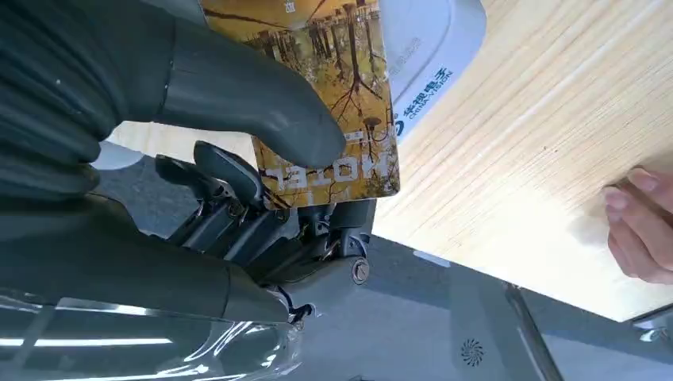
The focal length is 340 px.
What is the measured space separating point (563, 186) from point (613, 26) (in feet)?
0.35

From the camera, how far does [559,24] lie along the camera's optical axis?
0.436ft

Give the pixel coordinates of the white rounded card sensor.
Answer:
[429,48]

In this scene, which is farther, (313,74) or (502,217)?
(502,217)

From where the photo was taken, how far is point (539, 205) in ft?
0.75

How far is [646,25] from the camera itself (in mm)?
139

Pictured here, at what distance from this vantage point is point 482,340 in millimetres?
1356

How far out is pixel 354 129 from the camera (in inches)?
4.80

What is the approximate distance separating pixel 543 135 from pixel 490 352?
1403 mm

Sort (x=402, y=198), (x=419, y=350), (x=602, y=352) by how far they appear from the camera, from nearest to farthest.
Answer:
(x=402, y=198) → (x=419, y=350) → (x=602, y=352)

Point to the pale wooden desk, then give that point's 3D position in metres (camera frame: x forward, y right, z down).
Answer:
(540, 135), at (0.178, 0.106, -0.030)

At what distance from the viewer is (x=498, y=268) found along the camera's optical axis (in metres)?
0.30

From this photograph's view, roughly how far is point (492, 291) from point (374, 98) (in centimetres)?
154.5

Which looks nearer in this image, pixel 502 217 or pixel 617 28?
pixel 617 28

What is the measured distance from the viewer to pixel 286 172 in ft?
0.43

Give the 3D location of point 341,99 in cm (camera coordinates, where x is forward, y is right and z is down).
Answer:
(11.7, 0.2, -3.2)

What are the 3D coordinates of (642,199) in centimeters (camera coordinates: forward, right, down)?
(21.7, 19.5, 0.4)

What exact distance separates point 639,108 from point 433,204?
0.374ft

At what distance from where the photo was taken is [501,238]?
0.26 m
